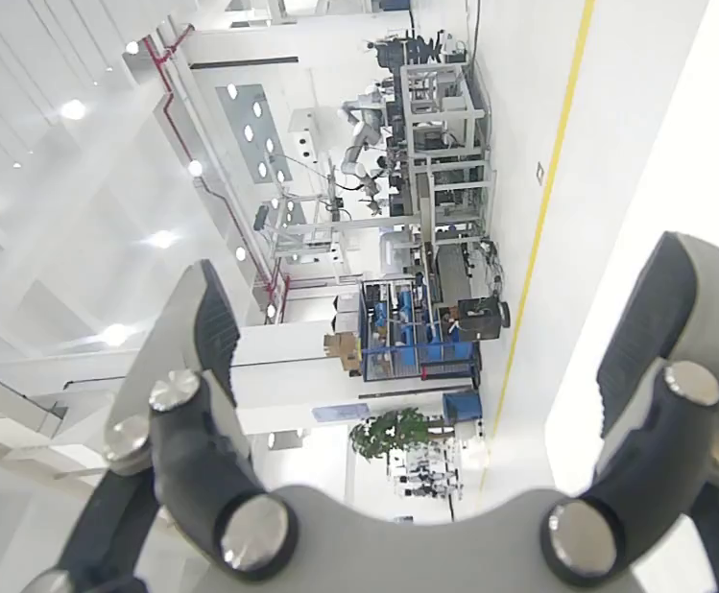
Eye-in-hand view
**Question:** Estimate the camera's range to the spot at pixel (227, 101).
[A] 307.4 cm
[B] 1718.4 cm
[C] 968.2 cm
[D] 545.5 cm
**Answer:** [D] 545.5 cm

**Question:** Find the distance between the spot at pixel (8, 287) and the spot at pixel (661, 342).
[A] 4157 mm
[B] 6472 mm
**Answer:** [A] 4157 mm

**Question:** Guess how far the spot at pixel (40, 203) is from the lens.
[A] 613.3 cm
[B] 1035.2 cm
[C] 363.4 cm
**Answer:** [C] 363.4 cm

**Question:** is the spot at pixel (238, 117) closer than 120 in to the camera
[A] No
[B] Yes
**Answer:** [A] No

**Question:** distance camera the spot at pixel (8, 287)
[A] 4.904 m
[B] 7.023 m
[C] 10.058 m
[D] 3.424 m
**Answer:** [D] 3.424 m

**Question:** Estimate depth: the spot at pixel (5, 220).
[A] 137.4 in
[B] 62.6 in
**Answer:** [A] 137.4 in

